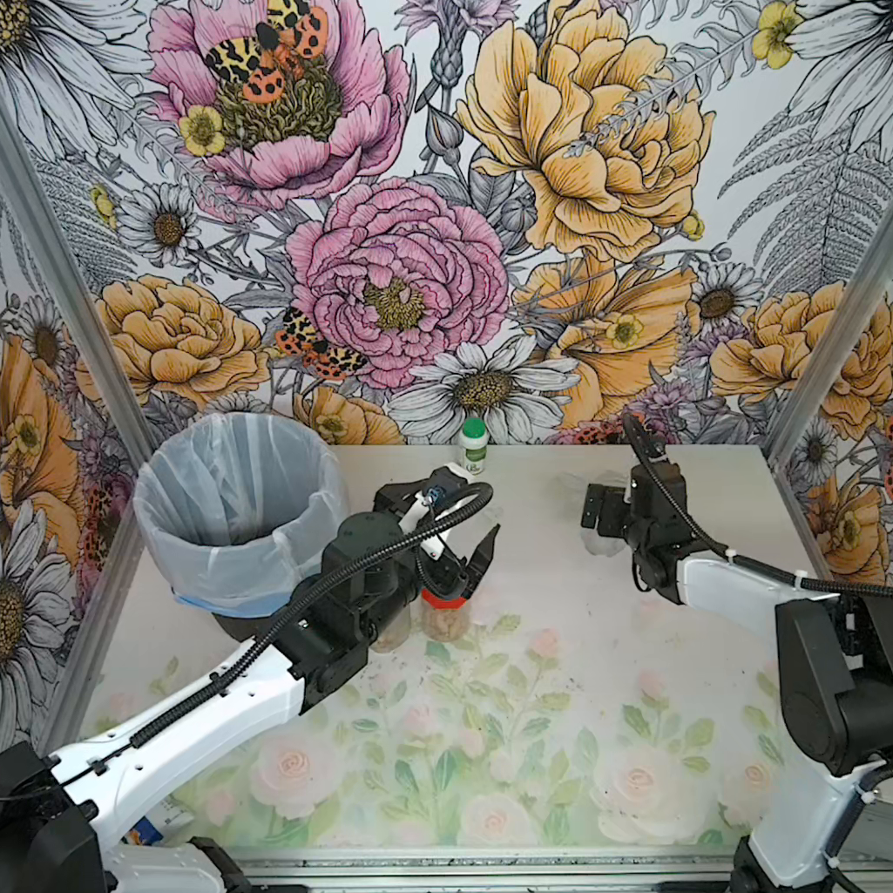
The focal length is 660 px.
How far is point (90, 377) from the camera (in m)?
1.086
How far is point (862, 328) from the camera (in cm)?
103.4
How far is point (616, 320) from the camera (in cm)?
106.5
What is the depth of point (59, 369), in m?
0.996
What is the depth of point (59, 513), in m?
0.995
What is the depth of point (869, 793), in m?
0.539
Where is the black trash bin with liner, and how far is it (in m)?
(236, 511), 0.982 m
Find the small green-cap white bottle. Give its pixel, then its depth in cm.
(475, 432), 114.9 cm
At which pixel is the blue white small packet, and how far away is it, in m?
(142, 833), 0.787 m
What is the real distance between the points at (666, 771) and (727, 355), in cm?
68.5
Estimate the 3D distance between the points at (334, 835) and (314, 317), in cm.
75.5
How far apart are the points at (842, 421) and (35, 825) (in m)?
1.194
